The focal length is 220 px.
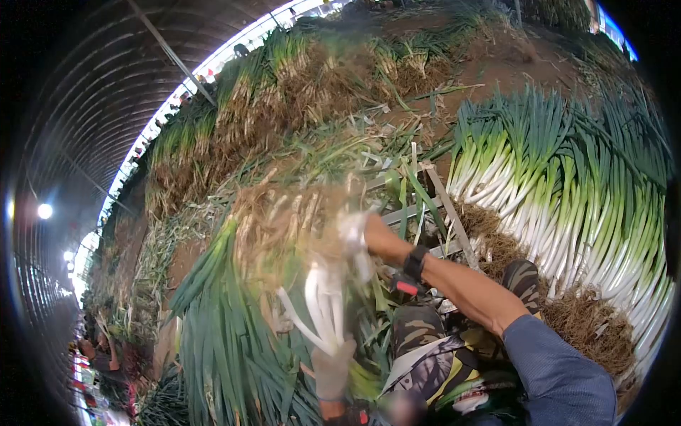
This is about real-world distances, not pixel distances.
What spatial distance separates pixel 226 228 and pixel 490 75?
2103 mm

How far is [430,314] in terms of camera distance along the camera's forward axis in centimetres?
37.4

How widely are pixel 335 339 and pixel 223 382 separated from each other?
379 millimetres

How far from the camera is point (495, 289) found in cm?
25.2

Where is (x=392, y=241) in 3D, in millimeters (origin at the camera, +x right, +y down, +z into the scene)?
(89, 48, 371)

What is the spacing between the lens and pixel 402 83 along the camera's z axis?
1.415 metres

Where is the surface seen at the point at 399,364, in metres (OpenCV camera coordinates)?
(0.120, 0.311, 0.362)

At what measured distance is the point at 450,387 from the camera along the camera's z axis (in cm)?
31.6

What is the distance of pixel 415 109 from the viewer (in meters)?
1.354

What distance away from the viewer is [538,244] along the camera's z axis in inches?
18.21

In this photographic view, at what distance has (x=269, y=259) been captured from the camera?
26.95 inches

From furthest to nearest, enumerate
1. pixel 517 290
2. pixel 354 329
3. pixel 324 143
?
1. pixel 324 143
2. pixel 354 329
3. pixel 517 290

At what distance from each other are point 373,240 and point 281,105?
161.4 cm

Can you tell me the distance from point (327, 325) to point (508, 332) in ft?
0.972

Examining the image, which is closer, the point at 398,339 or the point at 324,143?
the point at 398,339

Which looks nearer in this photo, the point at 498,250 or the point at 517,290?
the point at 517,290

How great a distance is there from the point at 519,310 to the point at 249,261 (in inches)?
28.75

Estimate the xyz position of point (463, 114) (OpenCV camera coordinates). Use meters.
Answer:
(0.707, -0.592, 1.045)

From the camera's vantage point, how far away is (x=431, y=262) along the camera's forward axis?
0.338 meters

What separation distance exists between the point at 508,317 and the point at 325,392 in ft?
1.077

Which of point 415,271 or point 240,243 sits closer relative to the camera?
point 415,271

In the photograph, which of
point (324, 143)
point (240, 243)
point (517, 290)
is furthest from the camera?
point (324, 143)

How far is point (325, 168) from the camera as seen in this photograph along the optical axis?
1.210 m
